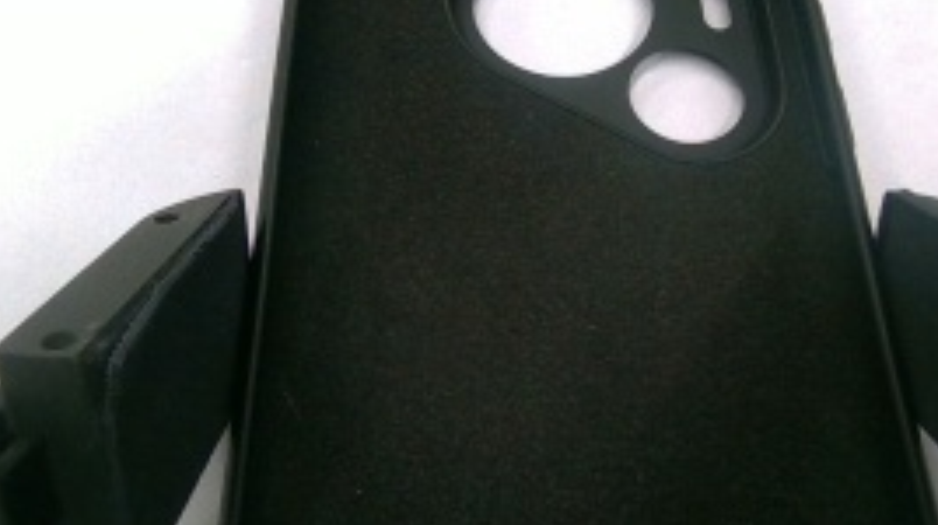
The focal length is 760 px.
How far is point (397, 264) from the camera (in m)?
0.092
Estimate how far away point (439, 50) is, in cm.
10.5
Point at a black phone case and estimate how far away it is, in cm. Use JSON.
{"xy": [579, 446], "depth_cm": 8.2}
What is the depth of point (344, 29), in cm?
10.7
